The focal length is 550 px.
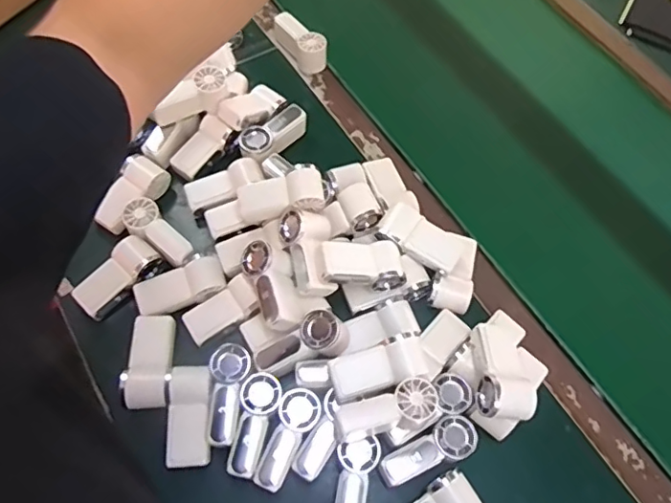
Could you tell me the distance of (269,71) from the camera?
0.736 m

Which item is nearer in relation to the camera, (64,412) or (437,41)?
(64,412)

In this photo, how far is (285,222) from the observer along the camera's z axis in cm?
57.8

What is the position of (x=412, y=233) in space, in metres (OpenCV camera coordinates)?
(0.081, -0.019, 0.576)

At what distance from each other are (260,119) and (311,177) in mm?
129

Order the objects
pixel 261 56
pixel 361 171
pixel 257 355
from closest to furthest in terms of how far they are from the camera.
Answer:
pixel 257 355
pixel 361 171
pixel 261 56

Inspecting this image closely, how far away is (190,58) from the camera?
1.168 ft

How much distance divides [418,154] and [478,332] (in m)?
0.756

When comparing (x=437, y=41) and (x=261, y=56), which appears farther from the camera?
(x=437, y=41)

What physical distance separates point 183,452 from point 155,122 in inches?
14.27

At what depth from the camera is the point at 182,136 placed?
65.6 centimetres

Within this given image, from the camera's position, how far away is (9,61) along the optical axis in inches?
24.09

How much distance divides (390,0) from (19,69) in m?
0.721

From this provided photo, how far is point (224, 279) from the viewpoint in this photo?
57.9 centimetres

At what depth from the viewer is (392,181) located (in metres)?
0.644

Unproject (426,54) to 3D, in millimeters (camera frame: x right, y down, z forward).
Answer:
(189, -409, 1134)

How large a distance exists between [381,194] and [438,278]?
124 millimetres

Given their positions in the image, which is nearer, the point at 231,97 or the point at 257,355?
the point at 257,355

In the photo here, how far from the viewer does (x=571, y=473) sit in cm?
53.6

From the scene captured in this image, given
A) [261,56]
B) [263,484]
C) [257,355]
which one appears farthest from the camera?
[261,56]

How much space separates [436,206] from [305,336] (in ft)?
0.821

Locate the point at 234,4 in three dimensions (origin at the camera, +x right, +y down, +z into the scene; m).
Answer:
(-0.063, -0.156, 0.343)

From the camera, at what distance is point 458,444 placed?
0.506 m
